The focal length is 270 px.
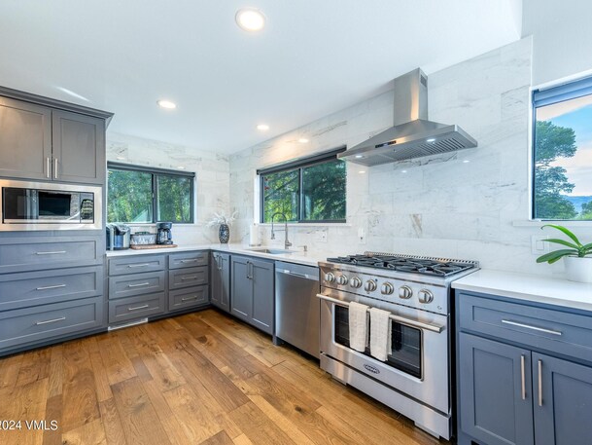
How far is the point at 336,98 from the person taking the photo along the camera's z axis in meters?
2.56

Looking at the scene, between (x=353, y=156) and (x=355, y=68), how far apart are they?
2.15ft

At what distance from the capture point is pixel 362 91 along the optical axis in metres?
2.39

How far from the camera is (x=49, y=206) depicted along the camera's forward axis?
258 cm

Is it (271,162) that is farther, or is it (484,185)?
(271,162)

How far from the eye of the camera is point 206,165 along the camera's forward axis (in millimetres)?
4360

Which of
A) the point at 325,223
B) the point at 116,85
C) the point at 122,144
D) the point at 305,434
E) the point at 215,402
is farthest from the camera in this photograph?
the point at 122,144

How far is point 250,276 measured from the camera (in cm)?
291

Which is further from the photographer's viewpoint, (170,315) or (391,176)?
(170,315)

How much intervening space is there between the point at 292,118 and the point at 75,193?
2392 millimetres

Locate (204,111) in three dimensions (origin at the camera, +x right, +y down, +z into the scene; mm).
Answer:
(-979, -1189, 2861)

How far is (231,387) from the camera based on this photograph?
6.43ft

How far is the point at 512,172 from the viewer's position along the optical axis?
5.81 ft

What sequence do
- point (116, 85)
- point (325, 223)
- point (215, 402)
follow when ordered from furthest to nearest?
1. point (325, 223)
2. point (116, 85)
3. point (215, 402)

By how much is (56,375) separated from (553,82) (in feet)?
13.4

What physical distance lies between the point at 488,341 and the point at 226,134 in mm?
3447

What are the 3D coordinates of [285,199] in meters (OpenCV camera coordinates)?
(-0.15, -0.33, 3.73)

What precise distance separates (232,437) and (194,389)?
57 cm

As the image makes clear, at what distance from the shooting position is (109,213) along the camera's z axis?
3537mm

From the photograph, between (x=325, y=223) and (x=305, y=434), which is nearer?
(x=305, y=434)

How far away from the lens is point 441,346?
1.46m

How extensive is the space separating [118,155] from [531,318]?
14.3 feet

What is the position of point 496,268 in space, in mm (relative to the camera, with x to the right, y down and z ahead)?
(1362, 310, 1820)
